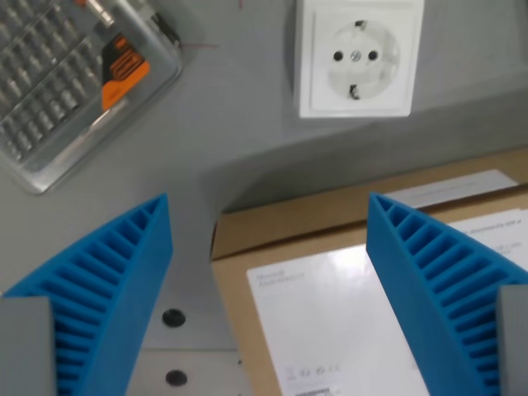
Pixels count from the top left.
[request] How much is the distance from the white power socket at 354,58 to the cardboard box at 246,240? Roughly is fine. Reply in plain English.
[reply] The segment joining the white power socket at 354,58 and the cardboard box at 246,240 has a length of 5 inches.
